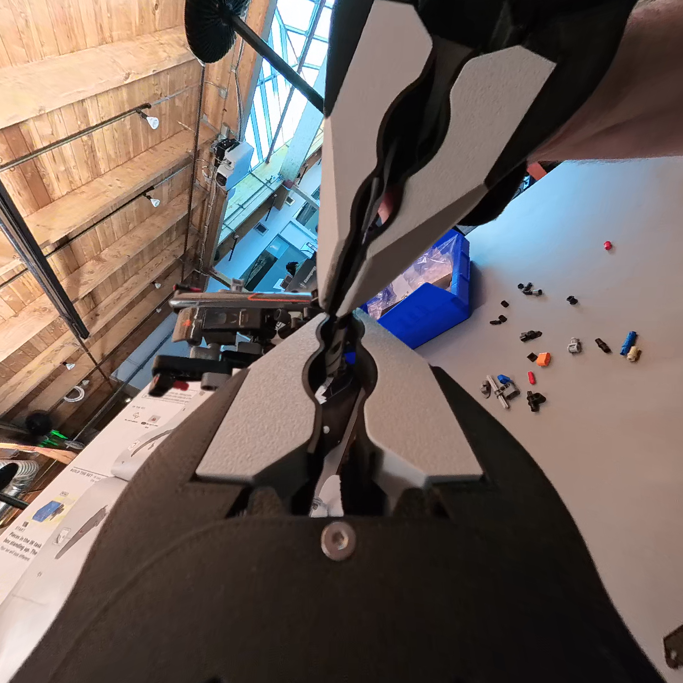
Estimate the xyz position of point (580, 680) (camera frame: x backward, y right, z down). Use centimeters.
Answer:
(-3.6, 3.0, 4.3)

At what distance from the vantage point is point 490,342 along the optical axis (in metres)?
0.394

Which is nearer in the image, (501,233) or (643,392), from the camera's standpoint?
(643,392)

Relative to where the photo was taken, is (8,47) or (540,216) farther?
(8,47)

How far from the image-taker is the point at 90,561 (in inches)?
1.97

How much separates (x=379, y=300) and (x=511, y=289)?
0.323 metres

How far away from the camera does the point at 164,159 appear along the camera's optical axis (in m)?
3.800

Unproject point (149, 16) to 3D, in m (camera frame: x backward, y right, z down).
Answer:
(-2.693, -1.807, -3.057)

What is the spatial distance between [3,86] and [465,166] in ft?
11.432

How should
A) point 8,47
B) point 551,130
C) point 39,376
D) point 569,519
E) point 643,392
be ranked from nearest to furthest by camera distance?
point 569,519 < point 551,130 < point 643,392 < point 8,47 < point 39,376

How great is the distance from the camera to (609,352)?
25.9cm

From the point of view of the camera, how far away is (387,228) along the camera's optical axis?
0.094m

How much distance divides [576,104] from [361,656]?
0.463 feet

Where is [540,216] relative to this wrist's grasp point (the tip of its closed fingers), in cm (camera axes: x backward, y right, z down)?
(-31.9, 32.7, -19.0)

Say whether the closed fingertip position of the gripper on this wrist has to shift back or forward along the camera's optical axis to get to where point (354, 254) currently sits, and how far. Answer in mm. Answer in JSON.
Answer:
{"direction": "back", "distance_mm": 50}

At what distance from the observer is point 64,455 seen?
177.48 inches

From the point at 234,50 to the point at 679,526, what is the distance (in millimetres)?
5214

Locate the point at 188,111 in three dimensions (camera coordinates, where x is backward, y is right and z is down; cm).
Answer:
(-395.0, -211.1, -316.6)

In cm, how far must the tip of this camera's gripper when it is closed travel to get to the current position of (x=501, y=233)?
53.3

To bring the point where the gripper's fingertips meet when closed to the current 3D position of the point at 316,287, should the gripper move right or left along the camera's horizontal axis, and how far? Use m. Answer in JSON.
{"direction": "left", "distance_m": 0.061}

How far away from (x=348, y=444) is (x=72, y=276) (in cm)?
508.3

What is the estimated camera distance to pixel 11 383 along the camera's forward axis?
411.8cm

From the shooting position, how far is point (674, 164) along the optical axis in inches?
12.43

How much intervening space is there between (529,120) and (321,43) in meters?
6.691

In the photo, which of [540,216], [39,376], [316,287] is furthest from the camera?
[39,376]

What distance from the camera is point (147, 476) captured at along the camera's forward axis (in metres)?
0.063
